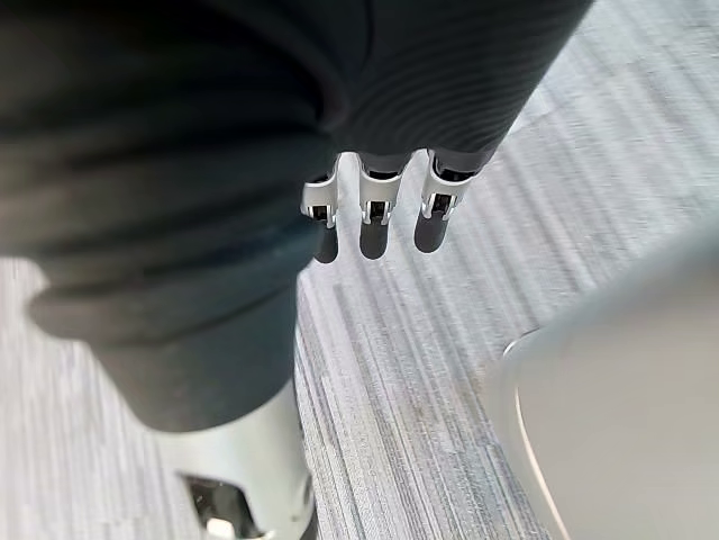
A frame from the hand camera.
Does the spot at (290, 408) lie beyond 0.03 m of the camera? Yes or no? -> yes
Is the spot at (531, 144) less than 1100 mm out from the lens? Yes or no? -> yes
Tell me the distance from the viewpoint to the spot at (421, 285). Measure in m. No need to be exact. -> From the lens, the spot at (421, 285) is about 0.60 m away.
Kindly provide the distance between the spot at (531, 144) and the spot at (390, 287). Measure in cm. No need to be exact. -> The vector from the spot at (531, 144) to the spot at (390, 287) has a length of 32 cm.
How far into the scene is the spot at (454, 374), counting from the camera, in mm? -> From the viewpoint of this photo, the spot at (454, 374) is 564 mm away.
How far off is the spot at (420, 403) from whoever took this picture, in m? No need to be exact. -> Measured from the camera, the spot at (420, 403) is 0.59 m away.
